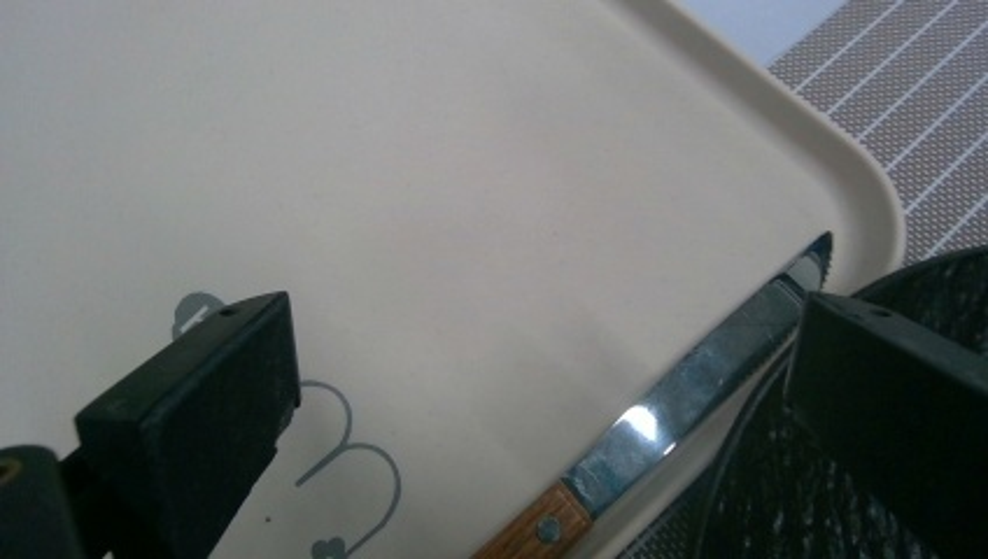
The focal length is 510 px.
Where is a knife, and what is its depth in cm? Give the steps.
Pixel: (690, 390)
Edge pixels: (648, 392), (688, 434)
Size in pixels = sqrt((688 - 648)^2 + (434 - 392)^2) = 58 px
Physical size ≈ 1.5 cm
Distance from the camera = focal length * physical size / size in pixels = 510 * 1.5 / 58 = 13.2 cm
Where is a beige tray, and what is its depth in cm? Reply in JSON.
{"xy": [516, 178], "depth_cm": 16.2}
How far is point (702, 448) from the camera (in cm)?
12.7
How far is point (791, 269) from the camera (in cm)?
14.9
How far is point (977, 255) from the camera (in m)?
0.125
